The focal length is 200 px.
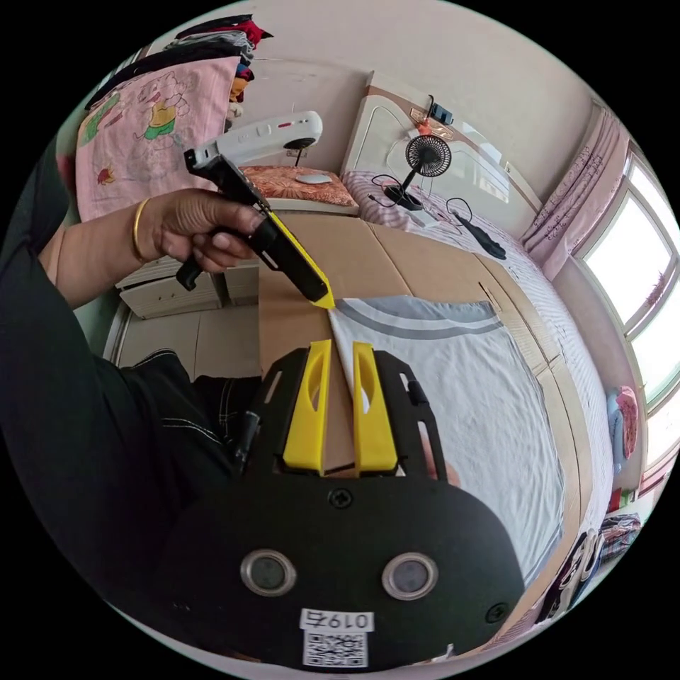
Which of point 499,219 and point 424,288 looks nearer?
point 424,288

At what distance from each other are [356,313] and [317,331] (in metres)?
0.085

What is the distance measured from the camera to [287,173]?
2.820 ft

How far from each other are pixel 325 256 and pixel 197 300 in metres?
1.073

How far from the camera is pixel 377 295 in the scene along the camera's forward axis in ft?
1.344

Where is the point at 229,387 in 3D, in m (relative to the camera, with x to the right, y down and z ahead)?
(-0.205, 0.080, 0.320)

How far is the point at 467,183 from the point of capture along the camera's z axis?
4.081 feet

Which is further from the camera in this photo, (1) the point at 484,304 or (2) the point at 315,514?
(1) the point at 484,304

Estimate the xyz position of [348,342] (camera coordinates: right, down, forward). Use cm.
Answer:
(1.0, -0.2, 33.2)

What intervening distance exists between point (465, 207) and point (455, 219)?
626 millimetres

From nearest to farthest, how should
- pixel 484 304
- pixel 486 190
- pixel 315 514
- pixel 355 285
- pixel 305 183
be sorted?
pixel 315 514 → pixel 355 285 → pixel 484 304 → pixel 305 183 → pixel 486 190

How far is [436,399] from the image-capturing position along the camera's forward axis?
313mm

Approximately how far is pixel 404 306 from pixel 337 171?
135.3cm

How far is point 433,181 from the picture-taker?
1.184 meters

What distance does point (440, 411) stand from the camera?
0.304m

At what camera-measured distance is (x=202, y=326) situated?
3.533ft

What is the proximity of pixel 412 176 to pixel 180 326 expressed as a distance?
1.701 meters

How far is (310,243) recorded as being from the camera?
1.508 ft

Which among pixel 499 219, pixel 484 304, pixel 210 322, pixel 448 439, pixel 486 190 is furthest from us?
pixel 499 219

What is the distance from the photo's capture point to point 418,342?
0.367 meters

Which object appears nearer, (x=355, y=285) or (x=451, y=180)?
(x=355, y=285)

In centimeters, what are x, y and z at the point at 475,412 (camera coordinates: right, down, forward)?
(25.8, 13.4, 32.1)

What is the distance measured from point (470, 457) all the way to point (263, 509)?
37.4 cm
